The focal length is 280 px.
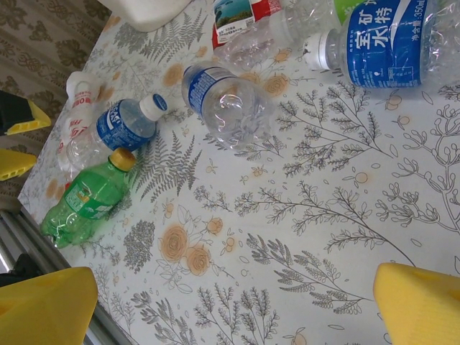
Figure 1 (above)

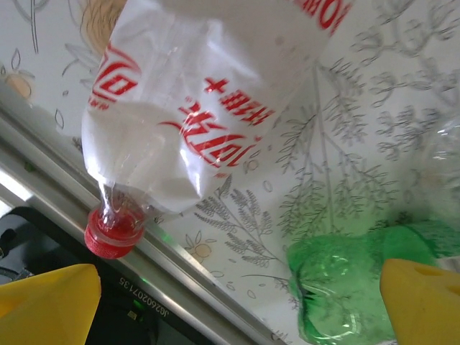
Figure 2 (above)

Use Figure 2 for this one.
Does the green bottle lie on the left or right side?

right

